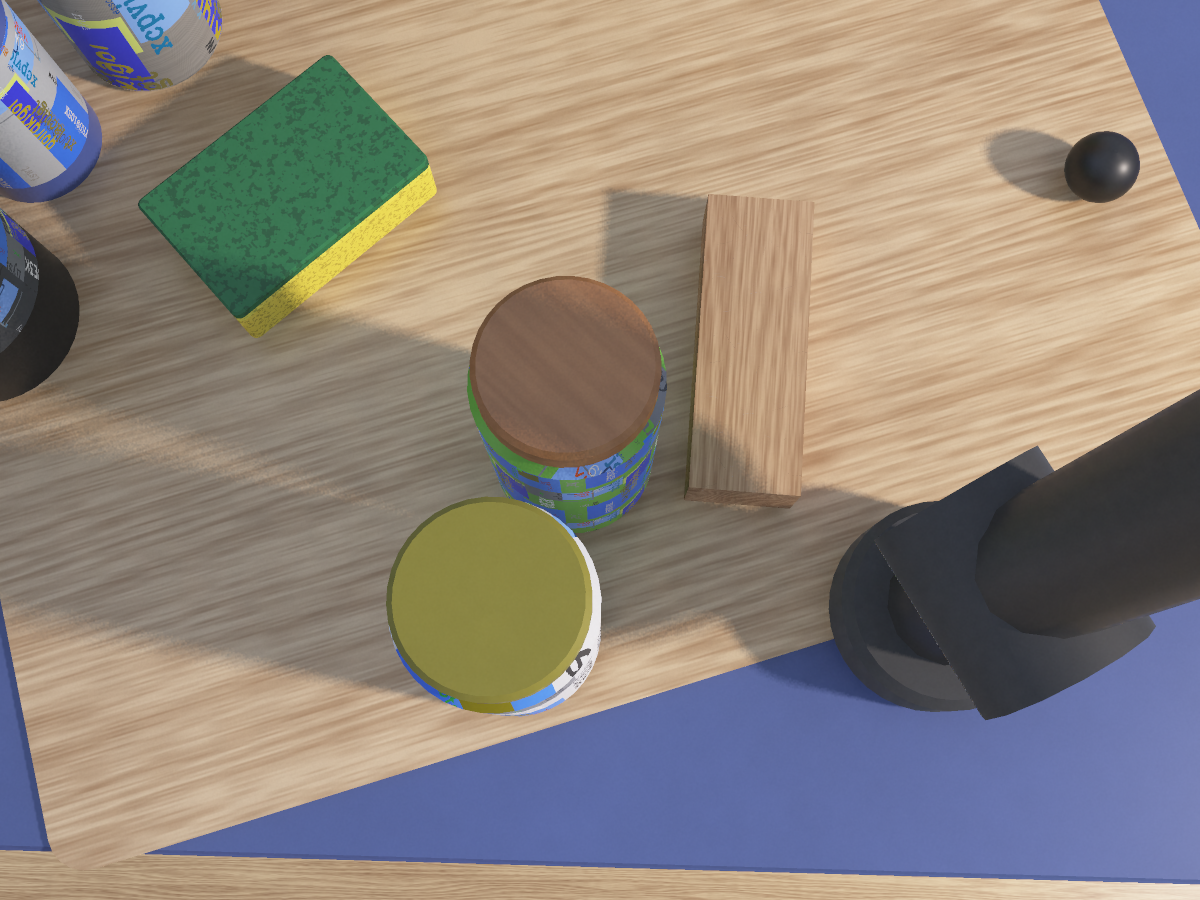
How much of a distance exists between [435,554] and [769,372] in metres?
0.184

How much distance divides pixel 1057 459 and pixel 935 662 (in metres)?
0.114

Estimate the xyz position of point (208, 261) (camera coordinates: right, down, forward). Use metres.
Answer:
(-0.160, -0.077, 0.503)

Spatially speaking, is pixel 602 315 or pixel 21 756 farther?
pixel 21 756

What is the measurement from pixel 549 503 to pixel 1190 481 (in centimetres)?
22.2

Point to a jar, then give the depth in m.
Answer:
(569, 398), 0.382 m

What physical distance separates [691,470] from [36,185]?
30.6 cm

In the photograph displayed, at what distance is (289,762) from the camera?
0.492 metres

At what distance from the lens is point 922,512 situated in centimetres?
38.3

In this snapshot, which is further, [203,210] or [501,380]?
[203,210]

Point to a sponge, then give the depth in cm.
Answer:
(291, 195), 51.0 cm

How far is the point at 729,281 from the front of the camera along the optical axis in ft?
1.660

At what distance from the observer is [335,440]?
1.709 ft

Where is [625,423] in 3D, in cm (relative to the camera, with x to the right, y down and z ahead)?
(0.8, -0.8, 38.1)

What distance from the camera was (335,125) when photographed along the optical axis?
0.517m

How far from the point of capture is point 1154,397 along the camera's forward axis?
0.525 meters

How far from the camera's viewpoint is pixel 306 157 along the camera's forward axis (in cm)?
51.4

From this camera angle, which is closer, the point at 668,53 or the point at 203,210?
the point at 203,210

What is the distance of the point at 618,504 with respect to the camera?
0.471 meters
